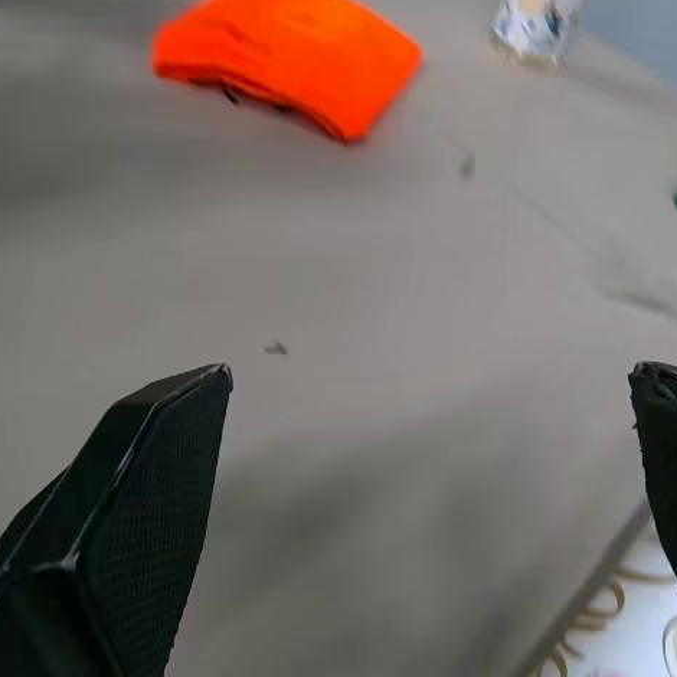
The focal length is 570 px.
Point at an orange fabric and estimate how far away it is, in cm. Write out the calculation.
Position in the image: (301, 46)
Edge pixels: (187, 11), (402, 87)
Span in pixels = sqrt((402 - 187)^2 + (87 - 11)^2) = 228 px
Physical span ≈ 15.0 cm
Depth = focal length * physical span / span in pixels = 570 * 15.0 / 228 = 37.5 cm
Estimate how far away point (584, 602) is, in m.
0.181
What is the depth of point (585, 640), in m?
0.172
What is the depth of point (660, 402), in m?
0.089
